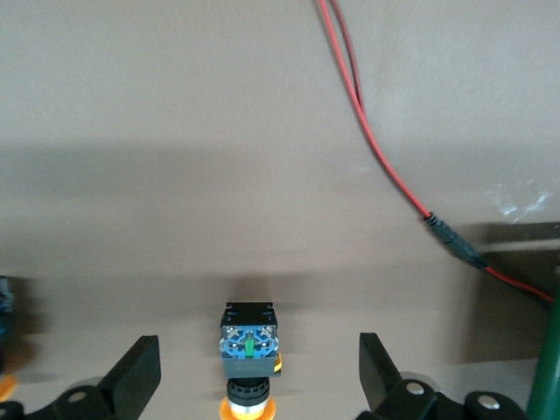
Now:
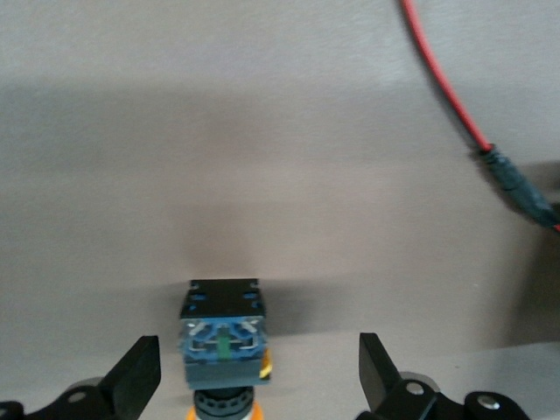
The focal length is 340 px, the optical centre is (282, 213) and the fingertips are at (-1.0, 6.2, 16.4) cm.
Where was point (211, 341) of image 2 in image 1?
[241, 343]
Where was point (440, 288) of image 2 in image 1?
[406, 313]
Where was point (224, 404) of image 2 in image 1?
[248, 390]
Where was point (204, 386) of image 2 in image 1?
[235, 375]
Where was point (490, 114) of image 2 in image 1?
[429, 193]
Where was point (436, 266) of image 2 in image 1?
[401, 296]
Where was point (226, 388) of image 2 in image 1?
[250, 377]
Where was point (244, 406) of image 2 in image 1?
[262, 393]
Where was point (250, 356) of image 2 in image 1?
[267, 354]
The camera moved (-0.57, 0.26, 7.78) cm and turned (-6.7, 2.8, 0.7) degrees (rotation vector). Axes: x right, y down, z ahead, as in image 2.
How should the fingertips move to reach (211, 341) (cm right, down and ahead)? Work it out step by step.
In image 1: (241, 343)
Lens distortion: small
Corrected for the turn = (241, 343) rotated by (6.7, -2.8, -0.7) degrees = (227, 300)
Parallax in y = 300 - 341 = -41 px
Pixels from centre = 300 - 213 = 87 px
Depth = (focal length * move down - pixels from centre * move ahead) / parallax = (340 * 0.26 - 87 * 7.78) / (-41) = (88.4 - 676.86) / (-41) = -588.46 / (-41) = 14.4 cm
Right of the camera = (x - centre x) * depth / focal length = (211 - 282) * 14.4 / 340 = -3.0 cm
Down from the camera = (y - centre y) * depth / focal length = (341 - 213) * 14.4 / 340 = 5.4 cm
From the fingertips = (right, down, depth) - fingertips = (-3.0, 5.4, 14.4) - (-1.0, 6.2, 16.4) = (-2.0, -0.8, -2.0) cm
Between the fingers? yes
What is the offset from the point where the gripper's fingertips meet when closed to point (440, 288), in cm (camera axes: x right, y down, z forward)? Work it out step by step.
In image 1: (406, 313)
Lens distortion: small
Corrected for the turn = (406, 313) rotated by (6.7, -2.8, -0.7) degrees = (385, 268)
Parallax in x = 385 - 440 = -55 px
Pixels from centre = 385 - 282 = 103 px
Depth = (focal length * move right - pixels from centre * move ahead) / parallax = (340 * (-0.57) - 103 * 7.78) / (-55) = (-193.8 - 801.34) / (-55) = -995.14 / (-55) = 18.1 cm
Right of the camera = (x - centre x) * depth / focal length = (440 - 282) * 18.1 / 340 = 8.4 cm
Down from the camera = (y - centre y) * depth / focal length = (288 - 213) * 18.1 / 340 = 4.0 cm
From the fingertips = (right, down, depth) - fingertips = (8.4, 4.0, 18.1) - (-1.0, 6.2, 16.4) = (9.4, -2.2, 1.7) cm
Between the fingers? no
